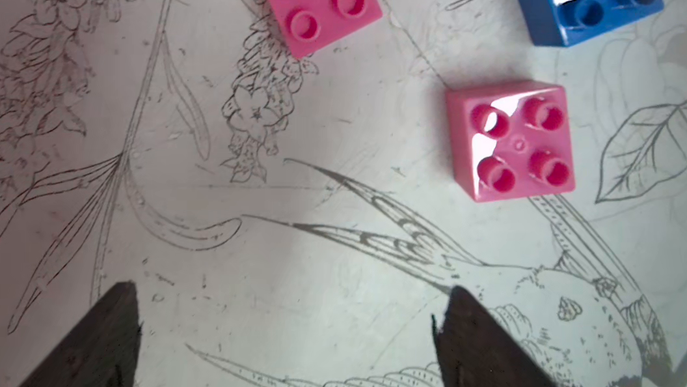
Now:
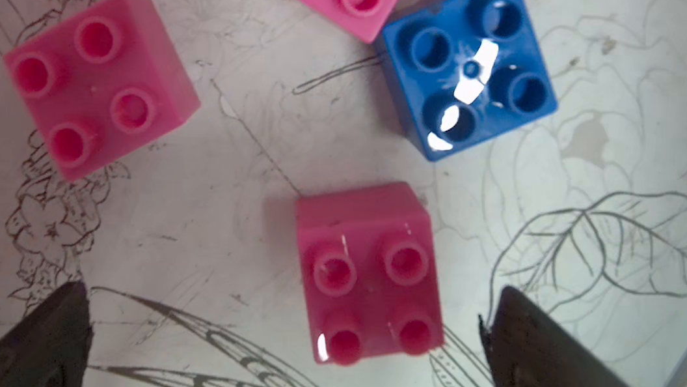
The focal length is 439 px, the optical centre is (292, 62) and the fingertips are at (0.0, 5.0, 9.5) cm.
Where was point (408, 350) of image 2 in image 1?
[553, 190]
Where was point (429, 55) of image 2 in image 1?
out of view
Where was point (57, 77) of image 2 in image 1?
out of view
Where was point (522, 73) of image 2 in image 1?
out of view
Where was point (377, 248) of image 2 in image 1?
[527, 108]
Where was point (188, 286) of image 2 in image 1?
[358, 160]
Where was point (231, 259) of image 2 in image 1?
[393, 138]
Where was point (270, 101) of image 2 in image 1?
[428, 15]
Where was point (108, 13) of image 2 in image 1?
out of view
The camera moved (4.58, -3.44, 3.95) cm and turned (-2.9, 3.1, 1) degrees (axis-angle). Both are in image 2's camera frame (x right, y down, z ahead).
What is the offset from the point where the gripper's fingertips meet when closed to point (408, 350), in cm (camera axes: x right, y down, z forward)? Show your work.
In image 1: (553, 190)
Lens distortion: small
Corrected for the turn = (553, 190) rotated by (2.9, -3.1, -1) degrees = (521, 159)
Shift in y = 159 - 350 = -191 px
Pixels from centre = 159 - 62 = 97 px
Depth = (focal length * move down - pixels from centre * move ahead) / shift = (439 * (-3.44) - 97 * 3.95) / (-191) = (-1510.16 - 383.15) / (-191) = -1893.31 / (-191) = 9.9 cm
Right of the camera ≈ 2.6 cm
Down from the camera ≈ 6.1 cm
From the fingertips = (right, down, depth) - fingertips = (2.6, 6.1, 9.9) - (0.0, 5.0, 9.5) = (2.6, 1.1, 0.4) cm
Between the fingers? maybe
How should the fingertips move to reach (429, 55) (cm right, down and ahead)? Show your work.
In image 1: out of view, so can't triangulate
Depth ≈ 9.7 cm
Right of the camera = (x - centre x) * depth / focal length = (429 - 292) * 9.7 / 439 = 3.0 cm
Down from the camera = (y - centre y) * depth / focal length = (55 - 62) * 9.7 / 439 = -0.2 cm
From the fingertips = (right, down, depth) - fingertips = (3.0, -0.2, 9.7) - (0.0, 5.0, 9.5) = (3.0, -5.2, 0.2) cm
Between the fingers? no
